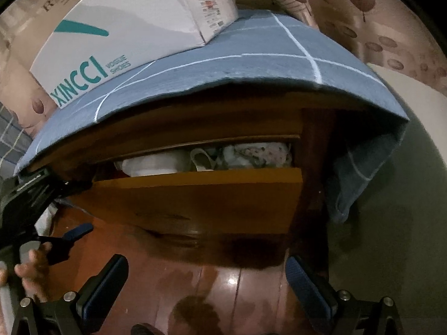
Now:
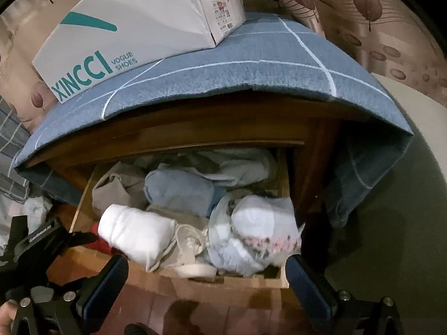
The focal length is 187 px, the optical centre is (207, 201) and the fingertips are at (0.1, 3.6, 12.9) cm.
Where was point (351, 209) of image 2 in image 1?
[351, 202]
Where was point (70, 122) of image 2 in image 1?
[67, 127]
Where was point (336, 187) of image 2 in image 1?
[334, 182]
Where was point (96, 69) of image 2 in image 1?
[92, 74]
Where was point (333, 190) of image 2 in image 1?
[331, 185]
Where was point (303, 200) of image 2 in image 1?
[302, 195]
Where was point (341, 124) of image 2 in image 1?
[336, 116]
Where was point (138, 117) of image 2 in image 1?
[131, 117]
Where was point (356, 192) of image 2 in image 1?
[355, 185]
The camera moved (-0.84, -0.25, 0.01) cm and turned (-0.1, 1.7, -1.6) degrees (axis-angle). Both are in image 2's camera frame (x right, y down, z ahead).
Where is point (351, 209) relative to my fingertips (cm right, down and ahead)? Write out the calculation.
Same point in image 1: (351, 202)
Lens distortion: too large to triangulate
Depth by eye ≈ 14.2 cm
Right of the camera ≈ 14.0 cm
Down from the camera ≈ 0.7 cm
From the fingertips = (right, down, depth) - fingertips = (14.0, 0.7, 14.2) - (0.1, 3.6, 12.9) = (13.9, -2.9, 1.3) cm
Between the fingers? no
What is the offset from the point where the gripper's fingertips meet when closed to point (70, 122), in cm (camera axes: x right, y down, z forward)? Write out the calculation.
Same point in image 1: (67, 127)
Lens distortion: too large to triangulate
Depth by eye ≈ 11.0 cm
Right of the camera ≈ -11.0 cm
Down from the camera ≈ -6.3 cm
From the fingertips = (right, down, depth) - fingertips = (-11.0, -6.3, 11.0) - (0.1, 3.6, 12.9) = (-11.1, -9.9, -1.9) cm
Between the fingers? no
